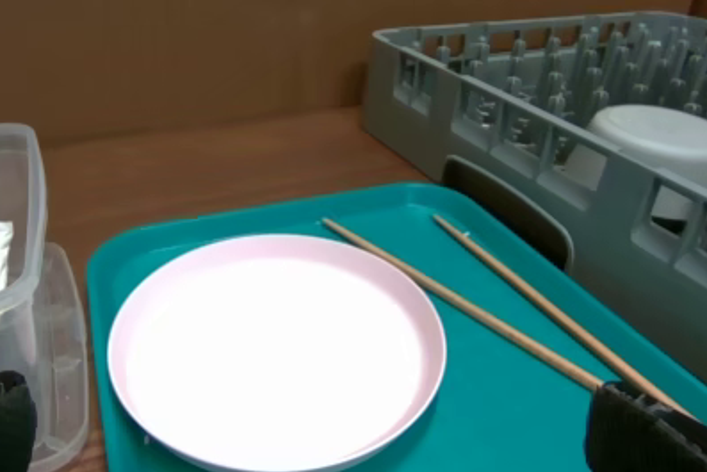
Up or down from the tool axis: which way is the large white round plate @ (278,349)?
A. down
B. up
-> A
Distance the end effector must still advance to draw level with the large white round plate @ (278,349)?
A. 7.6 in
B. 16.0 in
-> A
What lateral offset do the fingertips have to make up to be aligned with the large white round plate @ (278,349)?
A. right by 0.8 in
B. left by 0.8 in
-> B
